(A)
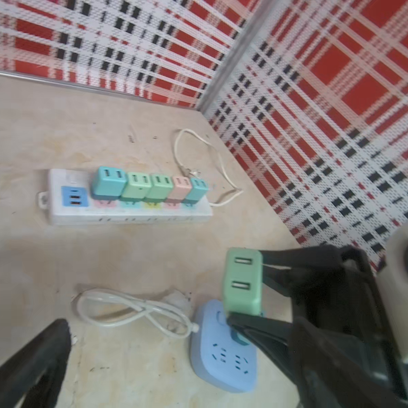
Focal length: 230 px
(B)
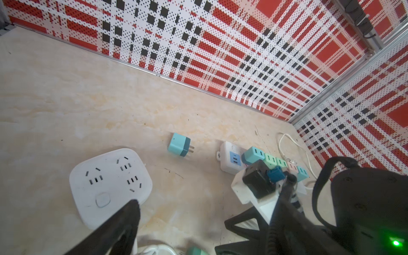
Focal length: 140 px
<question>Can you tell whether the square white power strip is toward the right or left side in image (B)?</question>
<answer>left</answer>
